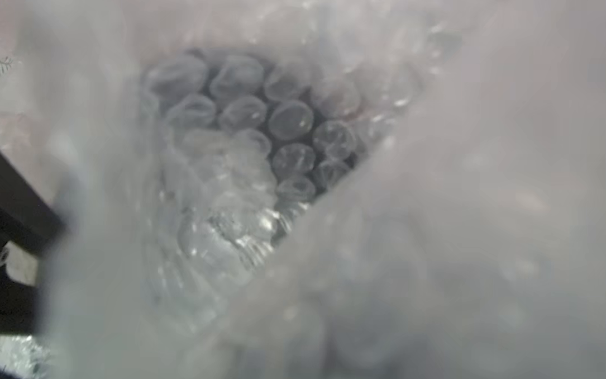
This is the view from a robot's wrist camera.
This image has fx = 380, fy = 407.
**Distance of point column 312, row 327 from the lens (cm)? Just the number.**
8.9

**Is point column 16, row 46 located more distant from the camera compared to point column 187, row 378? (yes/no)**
yes

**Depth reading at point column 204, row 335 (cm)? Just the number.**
9.7

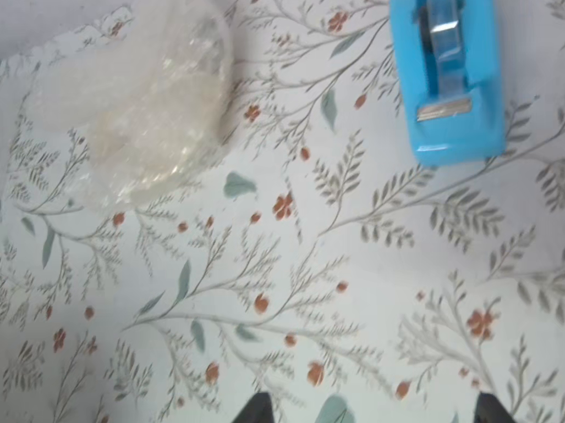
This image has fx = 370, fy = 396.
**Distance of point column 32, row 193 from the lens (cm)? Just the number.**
46.6

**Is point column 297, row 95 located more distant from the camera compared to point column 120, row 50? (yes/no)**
no

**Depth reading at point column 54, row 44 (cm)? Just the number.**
53.4

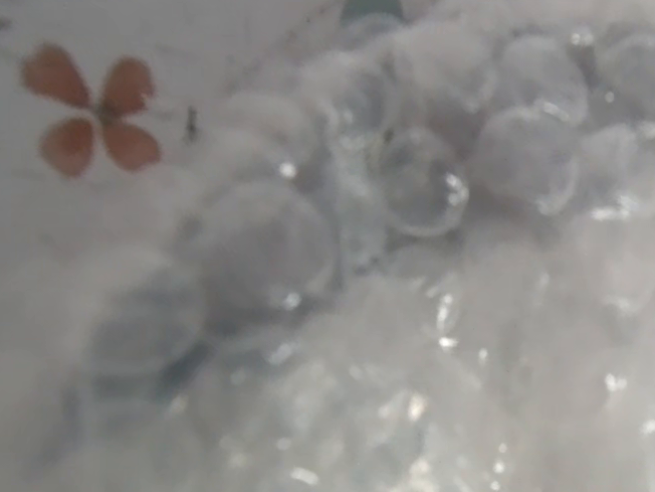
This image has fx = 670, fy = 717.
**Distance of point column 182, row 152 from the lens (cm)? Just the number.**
8.0

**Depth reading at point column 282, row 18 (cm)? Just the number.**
8.3

